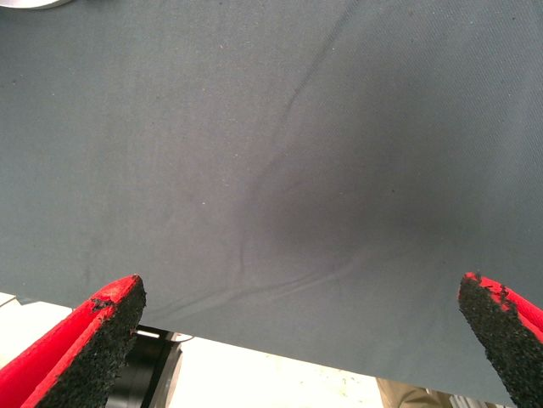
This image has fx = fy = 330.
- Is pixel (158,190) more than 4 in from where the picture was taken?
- Yes.
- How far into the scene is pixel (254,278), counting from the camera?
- 10.1 in.
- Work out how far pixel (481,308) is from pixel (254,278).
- Somewhere around 7.5 in.
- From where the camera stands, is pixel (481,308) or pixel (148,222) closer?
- Pixel (481,308), I think.
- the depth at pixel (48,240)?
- 9.9 in from the camera.
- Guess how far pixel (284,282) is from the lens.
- Looks like 10.2 in.
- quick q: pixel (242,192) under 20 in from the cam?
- Yes.
